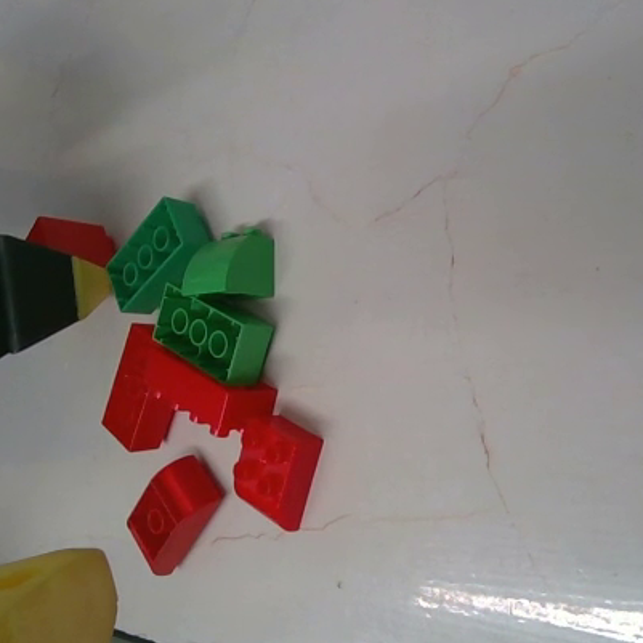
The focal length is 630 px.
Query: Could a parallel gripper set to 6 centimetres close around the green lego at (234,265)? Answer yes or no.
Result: Yes
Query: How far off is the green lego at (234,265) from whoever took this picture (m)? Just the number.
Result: 0.291
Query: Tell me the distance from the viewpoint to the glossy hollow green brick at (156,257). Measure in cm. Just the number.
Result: 33.1
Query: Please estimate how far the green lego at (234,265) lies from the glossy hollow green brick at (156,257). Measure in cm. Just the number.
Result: 6.7
